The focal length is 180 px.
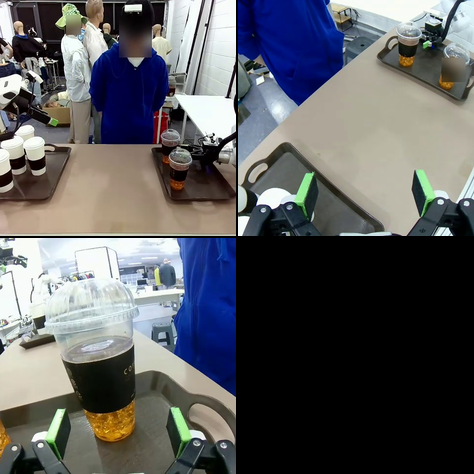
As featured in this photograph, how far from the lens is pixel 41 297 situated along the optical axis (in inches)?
90.15

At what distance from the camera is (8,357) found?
62.3cm

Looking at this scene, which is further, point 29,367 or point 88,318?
point 29,367

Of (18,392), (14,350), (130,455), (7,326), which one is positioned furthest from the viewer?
(7,326)

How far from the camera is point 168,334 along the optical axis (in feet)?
7.952

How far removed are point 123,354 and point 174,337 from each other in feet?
8.385

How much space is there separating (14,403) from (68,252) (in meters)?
5.217

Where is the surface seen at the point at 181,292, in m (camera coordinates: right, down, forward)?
(0.797, -0.813, 2.074)

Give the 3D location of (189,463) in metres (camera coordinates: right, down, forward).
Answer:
(0.034, 0.051, 0.069)

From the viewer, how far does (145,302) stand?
6.519ft

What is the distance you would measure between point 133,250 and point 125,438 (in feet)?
19.946

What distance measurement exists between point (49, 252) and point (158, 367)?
524.2 centimetres

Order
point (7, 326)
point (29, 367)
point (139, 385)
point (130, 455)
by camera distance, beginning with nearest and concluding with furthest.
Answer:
point (130, 455) → point (139, 385) → point (29, 367) → point (7, 326)

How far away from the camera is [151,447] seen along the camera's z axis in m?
0.189

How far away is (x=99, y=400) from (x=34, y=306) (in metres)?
0.768

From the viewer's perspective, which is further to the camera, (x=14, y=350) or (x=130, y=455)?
(x=14, y=350)

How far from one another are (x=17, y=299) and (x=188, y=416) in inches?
111.39

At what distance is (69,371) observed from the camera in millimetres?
164

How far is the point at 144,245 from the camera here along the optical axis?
5156mm

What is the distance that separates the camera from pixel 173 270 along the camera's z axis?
17.794 ft

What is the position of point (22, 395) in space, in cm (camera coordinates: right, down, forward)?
(-21.0, 8.5, 34.6)

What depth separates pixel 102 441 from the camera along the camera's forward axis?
0.209 m

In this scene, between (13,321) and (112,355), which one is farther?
(13,321)
